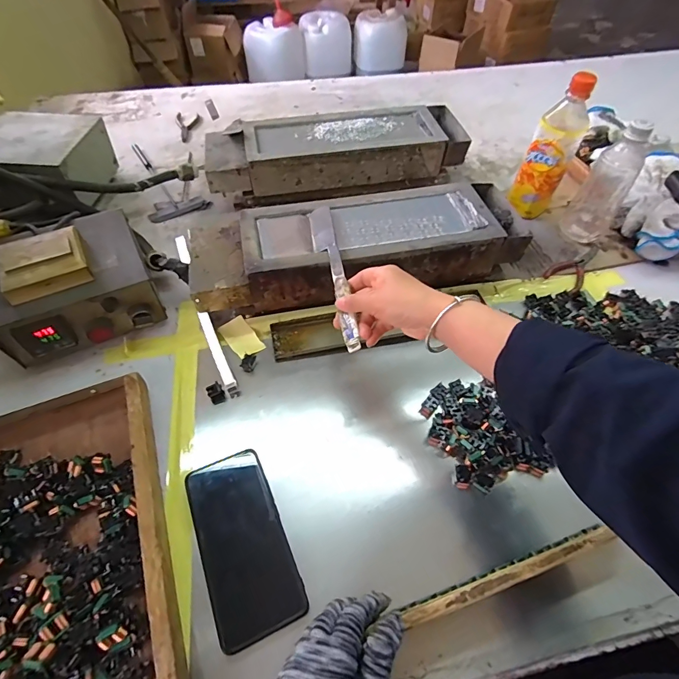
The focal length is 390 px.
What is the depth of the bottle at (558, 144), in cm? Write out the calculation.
Edge pixels: (590, 72), (518, 215)
Physical size across the line of sight ≈ 25.2 cm
Apparent size = √((590 − 518)² + (215 − 72)²) = 160 px
Depth = focal length × physical size / apparent size = 390 × 25.2 / 160 = 61.4 cm
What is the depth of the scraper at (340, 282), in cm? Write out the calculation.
Edge pixels: (316, 208), (353, 353)
Physical size across the line of sight ≈ 17.9 cm
Apparent size = √((353 − 316)² + (353 − 208)²) = 150 px
Depth = focal length × physical size / apparent size = 390 × 17.9 / 150 = 46.5 cm
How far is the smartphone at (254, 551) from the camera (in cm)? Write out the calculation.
Edge pixels: (211, 463), (268, 636)
Physical size across the line of sight ≈ 17.1 cm
Apparent size = √((268 − 211)² + (636 − 463)²) = 182 px
Depth = focal length × physical size / apparent size = 390 × 17.1 / 182 = 36.6 cm
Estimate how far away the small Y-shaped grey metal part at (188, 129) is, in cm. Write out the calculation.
Edge pixels: (182, 114), (182, 141)
Physical size across the line of sight ≈ 5.9 cm
Apparent size = 141 − 114 = 27 px
Depth = focal length × physical size / apparent size = 390 × 5.9 / 27 = 85.2 cm
